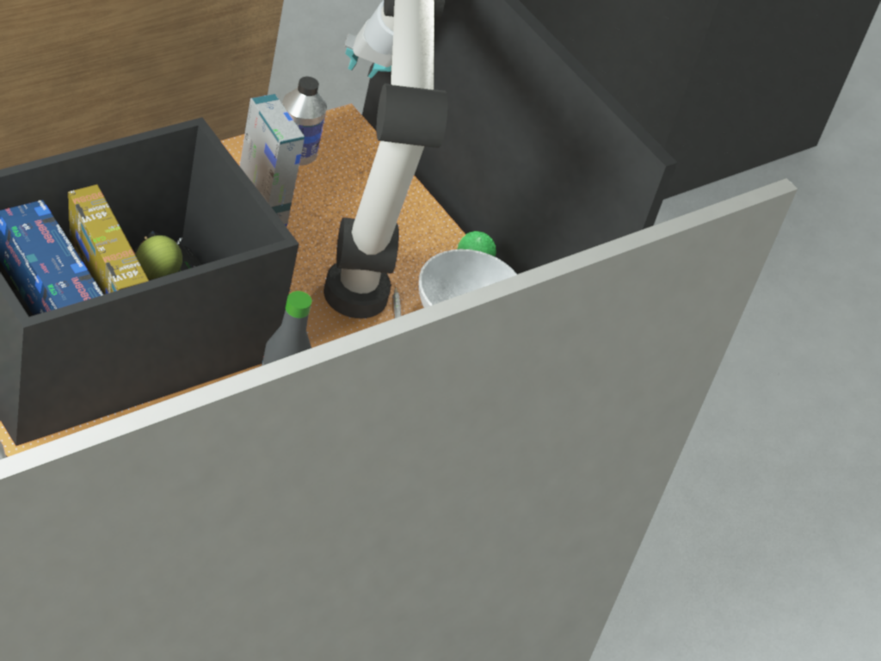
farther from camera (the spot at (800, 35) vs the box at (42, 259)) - The spot at (800, 35).
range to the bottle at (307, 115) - 9.4 feet.
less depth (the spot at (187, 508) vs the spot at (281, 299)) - The spot at (187, 508).
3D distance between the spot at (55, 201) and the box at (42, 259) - 0.5 feet.
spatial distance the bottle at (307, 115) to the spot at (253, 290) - 1.4 feet.
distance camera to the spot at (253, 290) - 8.3 feet.
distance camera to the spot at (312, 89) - 9.4 feet.
